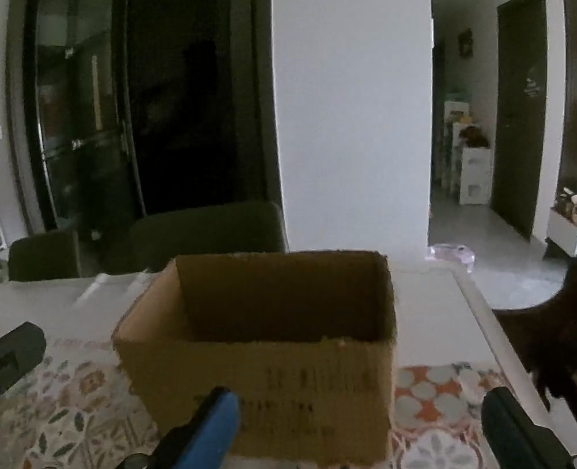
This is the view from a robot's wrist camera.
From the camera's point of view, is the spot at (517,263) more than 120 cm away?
Yes
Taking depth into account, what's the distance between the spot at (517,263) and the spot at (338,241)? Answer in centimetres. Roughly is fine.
147 cm
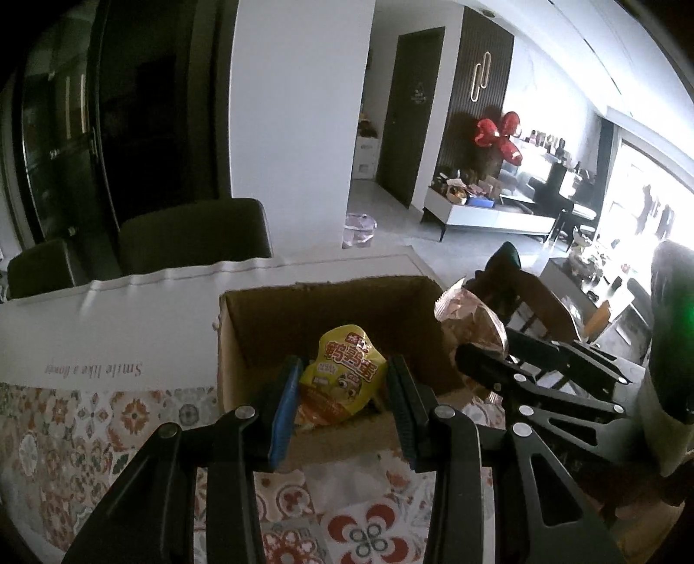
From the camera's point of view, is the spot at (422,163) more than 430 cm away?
No
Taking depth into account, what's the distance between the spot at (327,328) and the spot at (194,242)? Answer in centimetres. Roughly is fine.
40 cm
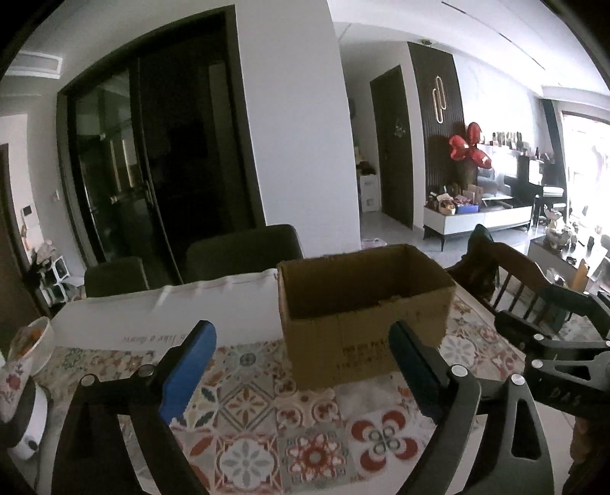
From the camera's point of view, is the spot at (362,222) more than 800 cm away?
No
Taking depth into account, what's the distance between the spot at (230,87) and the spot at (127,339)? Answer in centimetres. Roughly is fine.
138 cm
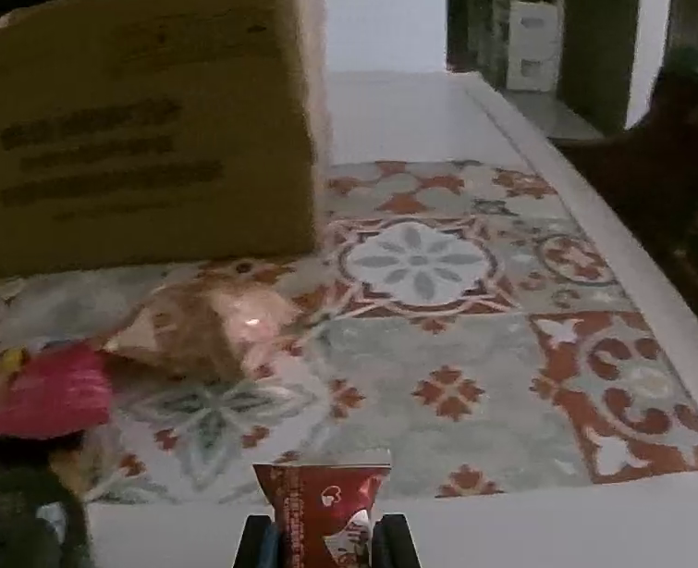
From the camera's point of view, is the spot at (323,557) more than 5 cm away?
Yes
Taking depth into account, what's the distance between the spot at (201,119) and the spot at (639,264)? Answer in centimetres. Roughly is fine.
24 cm
